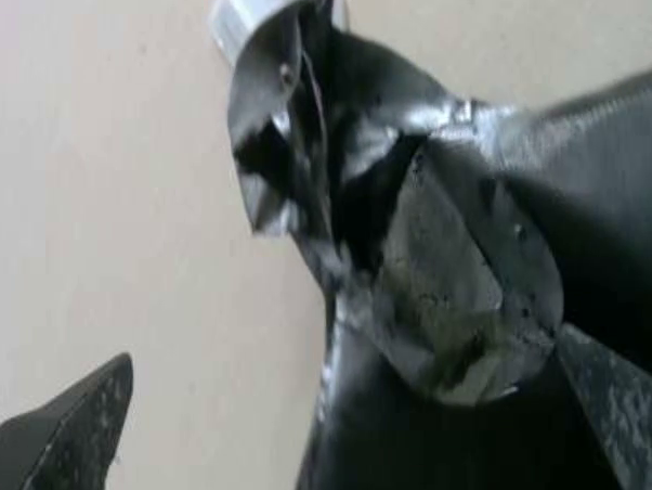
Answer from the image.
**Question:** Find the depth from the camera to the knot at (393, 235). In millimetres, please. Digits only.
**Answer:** 137

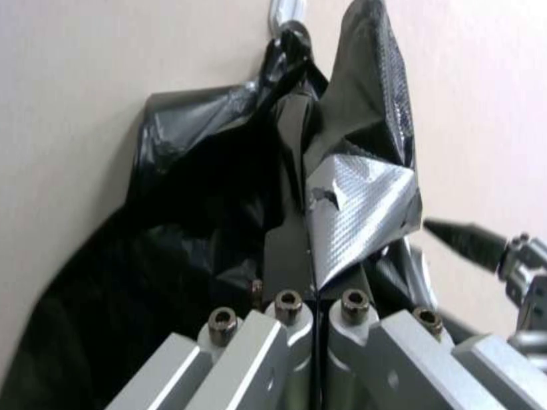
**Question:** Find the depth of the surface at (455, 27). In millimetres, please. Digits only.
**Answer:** 569

